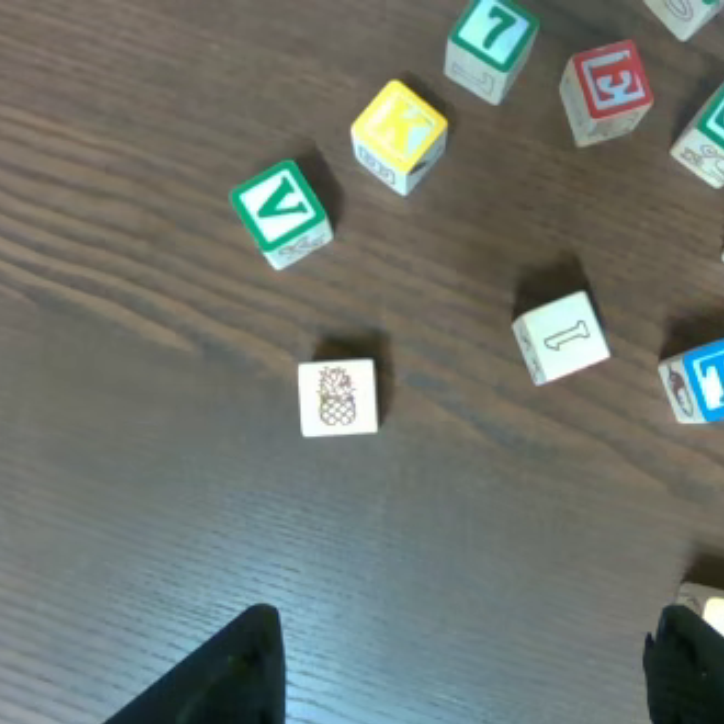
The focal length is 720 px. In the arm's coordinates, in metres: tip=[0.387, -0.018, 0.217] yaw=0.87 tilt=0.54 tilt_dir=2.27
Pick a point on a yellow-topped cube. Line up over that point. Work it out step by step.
Yellow-topped cube: at (400, 128)
Going straight down, the gripper lands at: (405, 508)
Gap right in the image: about -0.006 m
Gap up in the image: about 0.160 m
Image right, in the arm's axes = (cos(yaw), sin(yaw)) = (cos(0.87), sin(0.87)) = (0.645, 0.764)
Image up, in the arm's axes = (-sin(yaw), cos(yaw)) = (-0.764, 0.645)
Move = gap right * image right + gap up * image up = -0.006 * (0.645, 0.764) + 0.160 * (-0.764, 0.645) = (-0.126, 0.099) m
New position = tip + move = (0.387, -0.018) + (-0.126, 0.099) = (0.261, 0.081) m
Distance to move = sqrt((-0.126)^2 + 0.099^2) = 0.160 m
Lined up to begin with (within 0.02 m)? 0.160 >= 0.02, so no
